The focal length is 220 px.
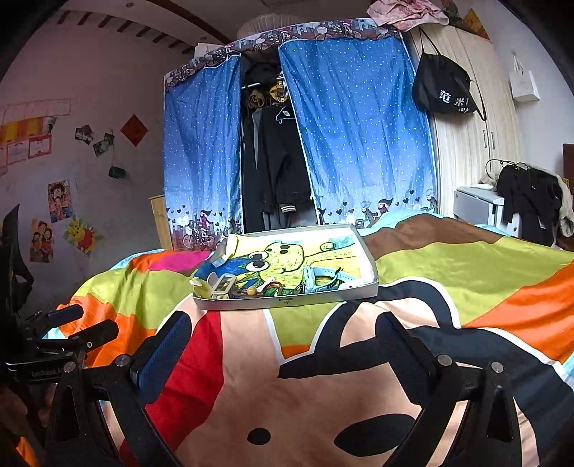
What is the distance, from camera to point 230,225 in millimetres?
1252

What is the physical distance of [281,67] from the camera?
36.17 inches

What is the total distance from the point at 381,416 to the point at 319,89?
1234mm

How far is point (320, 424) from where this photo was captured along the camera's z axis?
8.74 inches

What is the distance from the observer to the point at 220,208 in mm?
1254

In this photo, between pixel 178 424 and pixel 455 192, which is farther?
pixel 455 192

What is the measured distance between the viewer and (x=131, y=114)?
1.810 metres

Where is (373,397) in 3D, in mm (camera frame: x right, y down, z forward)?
(121, 199, 231)

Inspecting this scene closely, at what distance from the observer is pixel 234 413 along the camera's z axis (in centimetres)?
24.3

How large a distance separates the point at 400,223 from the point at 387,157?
1.703 ft

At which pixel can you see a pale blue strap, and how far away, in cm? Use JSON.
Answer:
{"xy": [316, 278], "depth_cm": 38.1}

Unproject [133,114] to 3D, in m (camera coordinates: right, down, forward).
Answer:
(-1.826, -1.655, 1.842)

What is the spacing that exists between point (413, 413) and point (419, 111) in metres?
1.189

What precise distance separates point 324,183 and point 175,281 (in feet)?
2.659

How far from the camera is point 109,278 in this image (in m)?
0.590

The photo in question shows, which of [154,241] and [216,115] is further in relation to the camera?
[154,241]

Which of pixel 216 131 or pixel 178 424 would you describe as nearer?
pixel 178 424

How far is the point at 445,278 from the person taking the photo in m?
0.333
